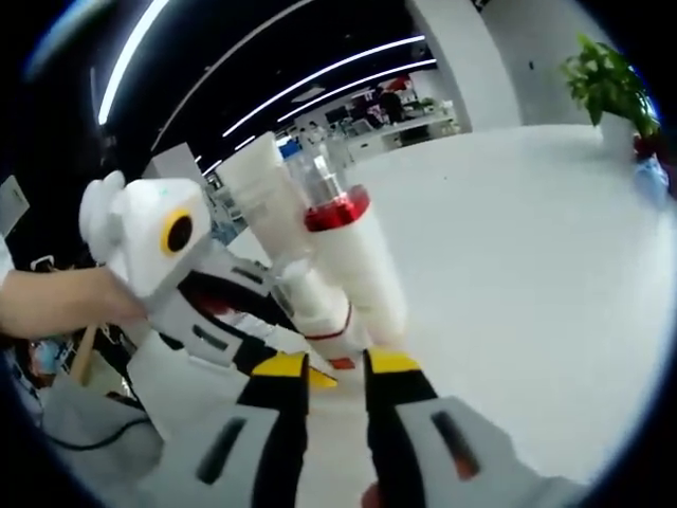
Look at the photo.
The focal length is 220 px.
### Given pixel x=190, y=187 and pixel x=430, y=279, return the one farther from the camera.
Pixel x=430, y=279.

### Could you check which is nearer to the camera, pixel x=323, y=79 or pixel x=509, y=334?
Pixel x=509, y=334.

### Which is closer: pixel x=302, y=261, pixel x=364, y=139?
Pixel x=302, y=261.

